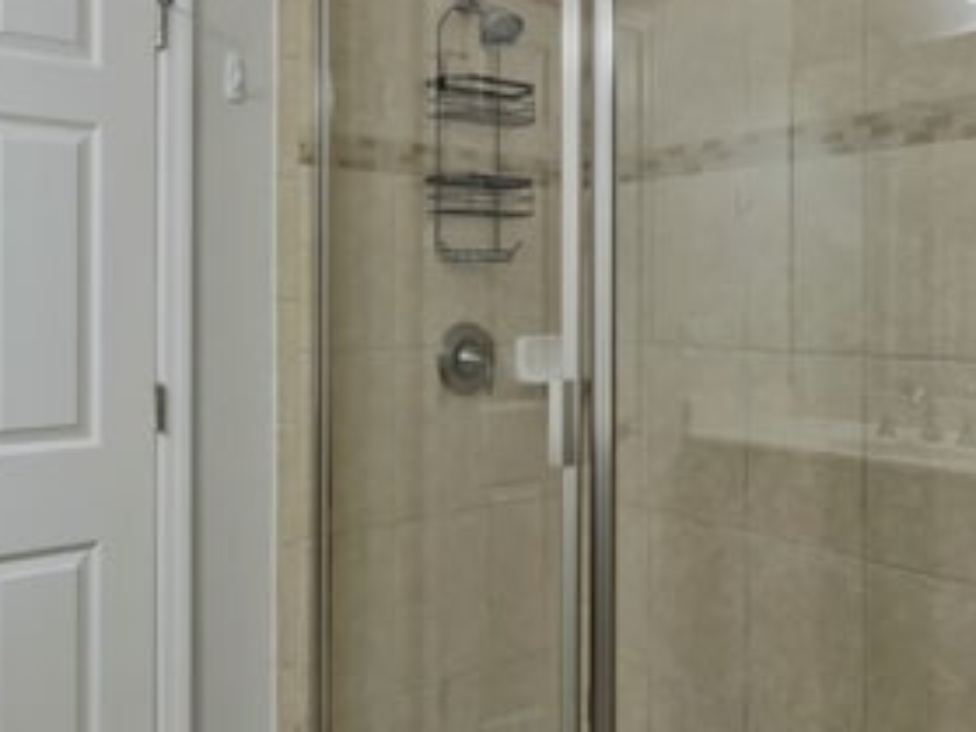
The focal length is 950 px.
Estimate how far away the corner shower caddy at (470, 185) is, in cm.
174.6
